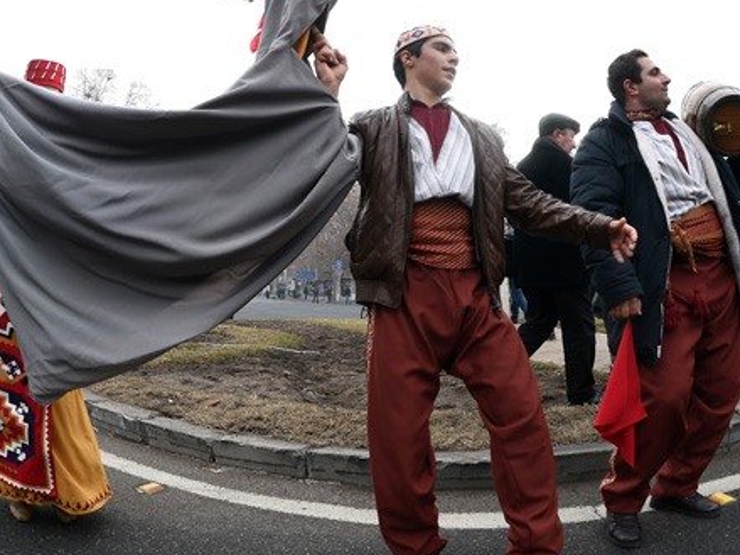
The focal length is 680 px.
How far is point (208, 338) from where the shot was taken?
969 cm

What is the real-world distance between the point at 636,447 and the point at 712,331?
0.69 meters

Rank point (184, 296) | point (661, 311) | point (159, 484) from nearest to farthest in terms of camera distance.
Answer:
1. point (184, 296)
2. point (661, 311)
3. point (159, 484)

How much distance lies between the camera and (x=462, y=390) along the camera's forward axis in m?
5.74

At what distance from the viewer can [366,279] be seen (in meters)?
2.65

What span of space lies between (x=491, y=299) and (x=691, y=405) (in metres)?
1.25

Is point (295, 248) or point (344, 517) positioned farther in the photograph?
point (344, 517)

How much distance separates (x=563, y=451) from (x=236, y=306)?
2.08 meters

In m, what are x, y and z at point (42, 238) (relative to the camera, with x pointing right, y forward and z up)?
(-1.24, 2.56, 0.15)

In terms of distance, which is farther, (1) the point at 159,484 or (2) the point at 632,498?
(1) the point at 159,484

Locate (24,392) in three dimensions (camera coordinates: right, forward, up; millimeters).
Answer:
(-1523, 3006, -503)

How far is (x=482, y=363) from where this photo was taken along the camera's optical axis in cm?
262

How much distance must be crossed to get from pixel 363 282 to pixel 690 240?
1.60 metres

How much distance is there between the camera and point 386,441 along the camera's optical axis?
256 cm

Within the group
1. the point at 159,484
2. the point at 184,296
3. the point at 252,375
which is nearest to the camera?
the point at 184,296

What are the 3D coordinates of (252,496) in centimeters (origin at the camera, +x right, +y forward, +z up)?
(-59, 347, -110)

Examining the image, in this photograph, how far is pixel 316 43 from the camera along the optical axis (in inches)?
108

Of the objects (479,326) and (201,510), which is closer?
(479,326)

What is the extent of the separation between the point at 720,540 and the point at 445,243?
1702 mm

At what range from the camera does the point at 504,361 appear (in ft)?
8.56

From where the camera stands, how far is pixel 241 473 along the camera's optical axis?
12.7ft

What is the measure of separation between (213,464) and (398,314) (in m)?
1.98

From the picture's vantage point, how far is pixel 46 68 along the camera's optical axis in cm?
321
